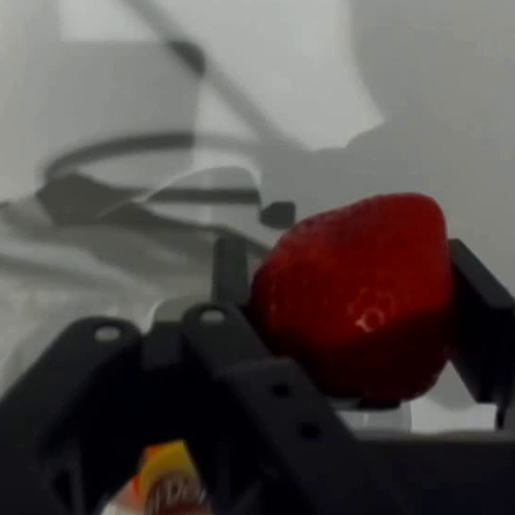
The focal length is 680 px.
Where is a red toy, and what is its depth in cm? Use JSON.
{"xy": [362, 304], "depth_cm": 13.0}
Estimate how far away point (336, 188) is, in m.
0.247
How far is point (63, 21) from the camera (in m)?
0.220
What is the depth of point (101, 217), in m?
0.245
